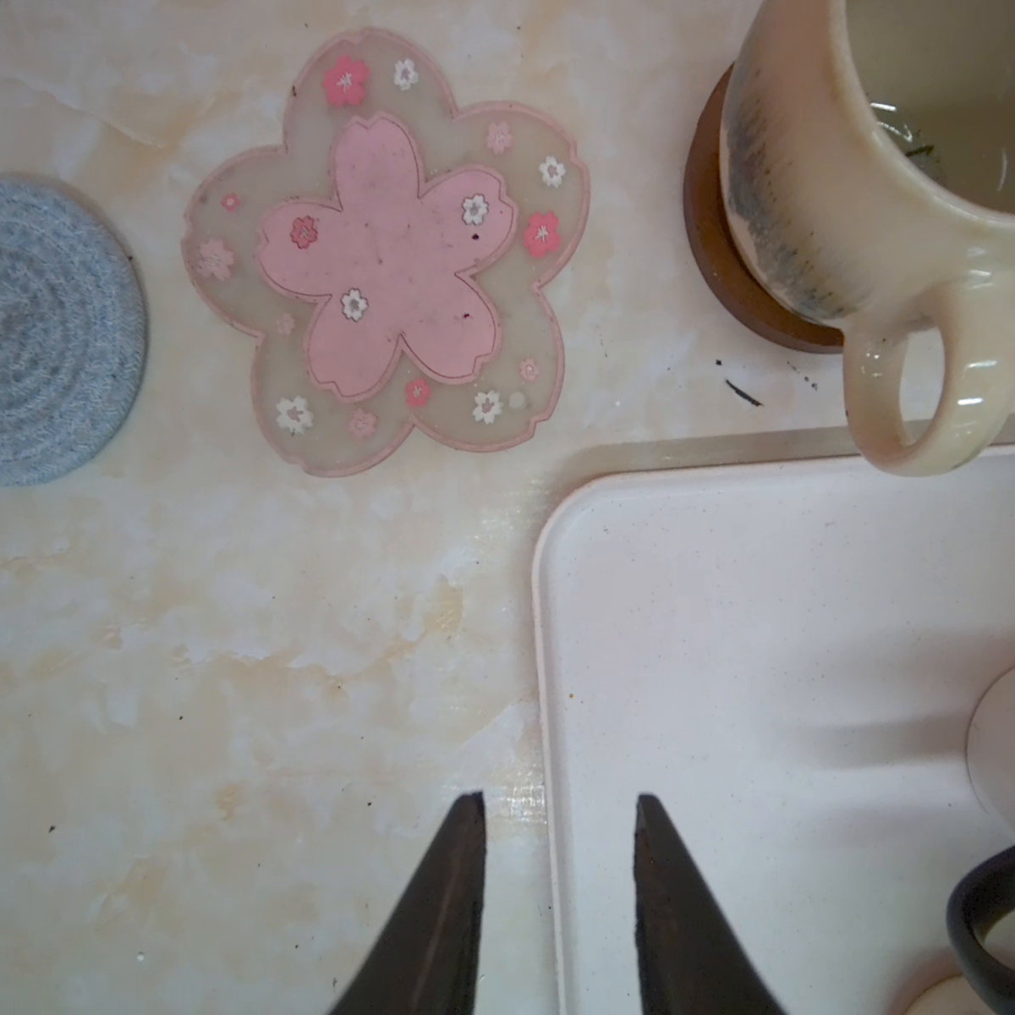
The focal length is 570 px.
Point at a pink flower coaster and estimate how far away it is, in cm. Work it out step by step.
Location: (386, 263)
Opposite edges: (188, 228), (547, 281)
Size in pixels = √((547 - 188)² + (281 - 228)²) = 363 px
True size ≈ 14.0 cm
Distance = focal length · true size / size in pixels = 570 · 14.0 / 363 = 22.0 cm
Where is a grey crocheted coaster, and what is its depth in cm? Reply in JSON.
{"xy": [9, 331], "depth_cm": 21.7}
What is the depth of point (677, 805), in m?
0.218
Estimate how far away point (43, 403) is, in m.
0.218
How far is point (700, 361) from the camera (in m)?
0.215
